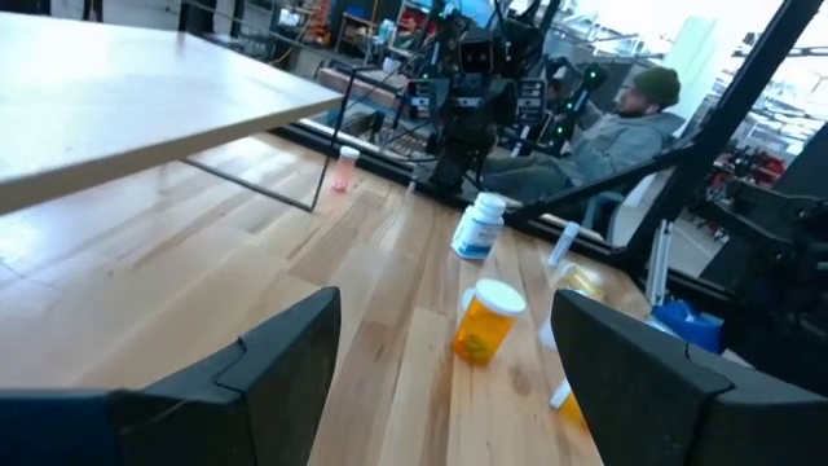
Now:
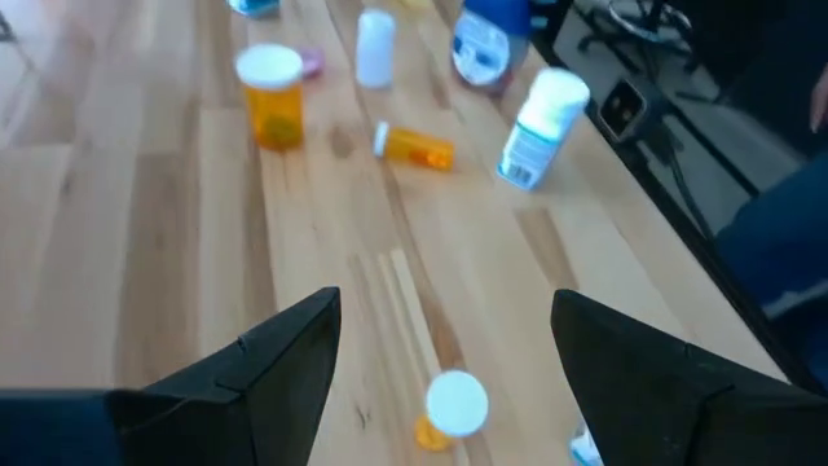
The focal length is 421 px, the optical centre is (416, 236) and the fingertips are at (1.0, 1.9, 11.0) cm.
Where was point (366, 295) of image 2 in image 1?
out of view
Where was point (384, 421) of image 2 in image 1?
out of view
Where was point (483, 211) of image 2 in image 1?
out of view
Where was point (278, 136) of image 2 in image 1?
[473, 352]
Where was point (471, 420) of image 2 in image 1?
out of view
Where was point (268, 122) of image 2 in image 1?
[469, 337]
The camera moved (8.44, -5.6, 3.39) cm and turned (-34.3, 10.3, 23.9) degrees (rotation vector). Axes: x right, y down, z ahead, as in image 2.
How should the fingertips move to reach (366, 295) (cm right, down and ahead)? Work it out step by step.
In image 1: out of view, so can't triangulate
Estimated depth ≈ 27.8 cm
Right of the camera = (x − centre x) × depth ÷ focal length = (366 − 416) × 27.8 ÷ 421 = -3.3 cm
Down from the camera = (y − centre y) × depth ÷ focal length = (295 − 236) × 27.8 ÷ 421 = 3.9 cm
Offset = (right, down, depth) − fingertips = (-3.3, 3.9, 27.8) − (1.0, 1.9, 11.0) = (-4.3, 2.0, 16.8) cm
Between the fingers? no
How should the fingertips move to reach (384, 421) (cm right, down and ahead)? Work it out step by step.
In image 1: out of view, so can't triangulate
Estimated depth ≈ 23.6 cm
Right of the camera = (x − centre x) × depth ÷ focal length = (384 − 416) × 23.6 ÷ 421 = -1.8 cm
Down from the camera = (y − centre y) × depth ÷ focal length = (421 − 236) × 23.6 ÷ 421 = 10.4 cm
Offset = (right, down, depth) − fingertips = (-1.8, 10.4, 23.6) − (1.0, 1.9, 11.0) = (-2.8, 8.5, 12.6) cm
Between the fingers? no
